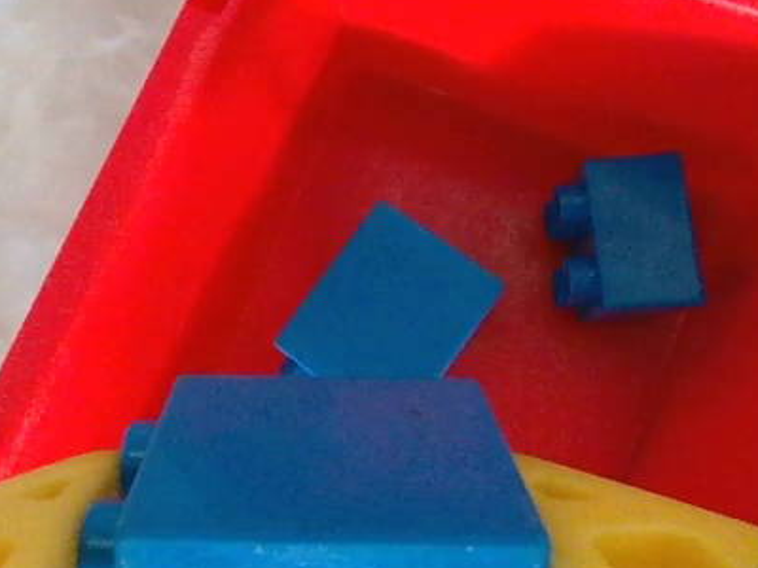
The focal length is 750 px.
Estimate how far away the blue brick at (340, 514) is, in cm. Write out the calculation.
Real size ≈ 4.3 cm
Opposite edges: (93, 514), (539, 514)
Size in the image = 539 - 93 = 446 px
Distance from the camera = focal length × real size / size in the image = 750 × 4.3 / 446 = 7.2 cm
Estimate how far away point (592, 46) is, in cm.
13.7
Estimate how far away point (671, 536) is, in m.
0.070
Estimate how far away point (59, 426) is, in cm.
12.4
